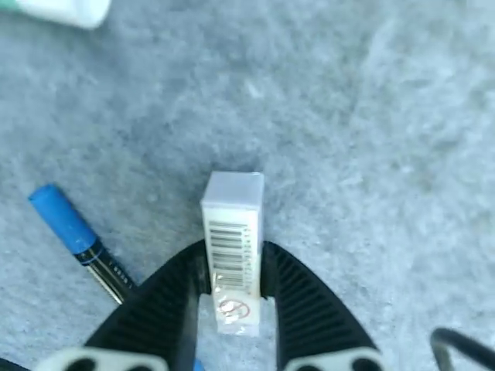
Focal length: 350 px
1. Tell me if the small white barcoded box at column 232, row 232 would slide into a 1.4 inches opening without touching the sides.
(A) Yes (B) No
(A) Yes
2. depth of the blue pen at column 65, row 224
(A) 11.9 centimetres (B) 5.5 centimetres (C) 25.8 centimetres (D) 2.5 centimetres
(A) 11.9 centimetres
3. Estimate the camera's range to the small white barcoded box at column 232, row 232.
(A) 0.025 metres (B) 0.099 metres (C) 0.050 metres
(B) 0.099 metres
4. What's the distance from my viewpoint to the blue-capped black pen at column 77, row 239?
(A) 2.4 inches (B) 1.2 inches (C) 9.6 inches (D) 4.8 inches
(D) 4.8 inches
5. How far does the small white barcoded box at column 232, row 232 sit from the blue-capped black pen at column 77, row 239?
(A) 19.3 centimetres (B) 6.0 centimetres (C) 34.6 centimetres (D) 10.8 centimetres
(B) 6.0 centimetres
